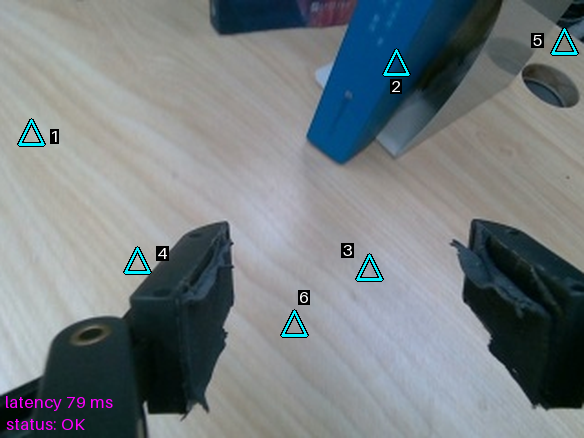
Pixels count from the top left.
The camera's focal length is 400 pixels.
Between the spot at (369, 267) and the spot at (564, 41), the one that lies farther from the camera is the spot at (564, 41).
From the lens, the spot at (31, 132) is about 22cm away.
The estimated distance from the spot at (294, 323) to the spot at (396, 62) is 13cm.
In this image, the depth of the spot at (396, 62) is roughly 17cm.
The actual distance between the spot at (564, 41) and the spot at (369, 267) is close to 31cm.
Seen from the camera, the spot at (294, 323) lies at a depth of 19cm.
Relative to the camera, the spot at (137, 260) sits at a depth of 19cm.
